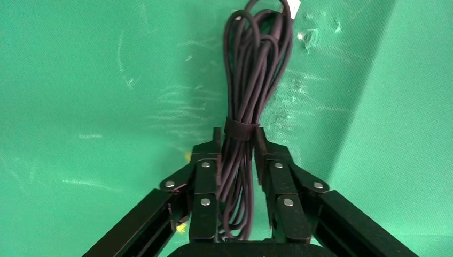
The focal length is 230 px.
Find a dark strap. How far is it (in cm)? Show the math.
Position in the image: (240, 130)
Opposite edges: (225, 126), (252, 133)
Span in pixels = √((252 - 225)² + (133 - 126)²) = 28 px
True span ≈ 1.9 cm
Distance = focal length × true span / span in pixels = 230 × 1.9 / 28 = 15.6 cm
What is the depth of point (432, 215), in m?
0.187
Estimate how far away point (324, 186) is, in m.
0.106
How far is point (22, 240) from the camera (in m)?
0.204
